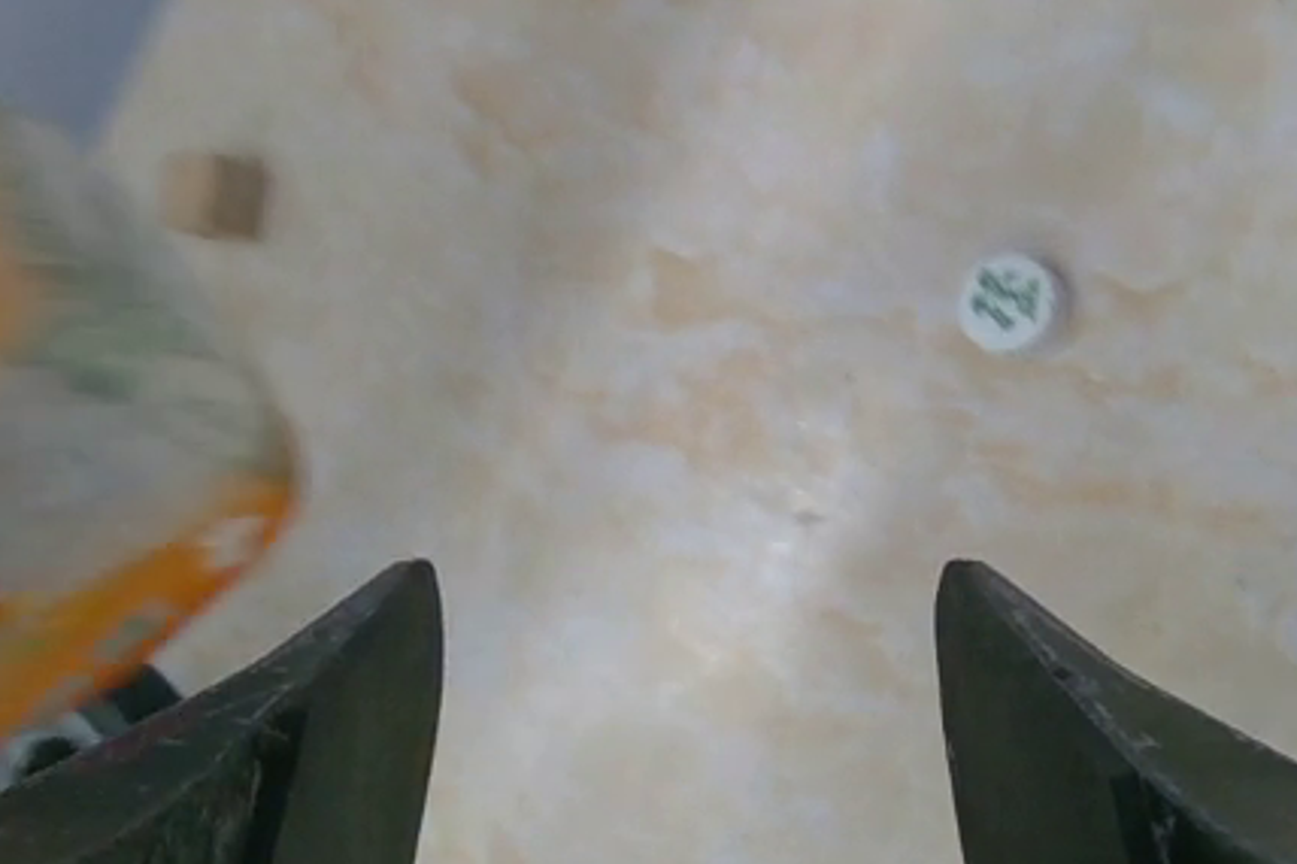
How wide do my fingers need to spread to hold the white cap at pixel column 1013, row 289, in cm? 3.1 cm
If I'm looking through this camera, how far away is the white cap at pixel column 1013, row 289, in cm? 38.6 cm
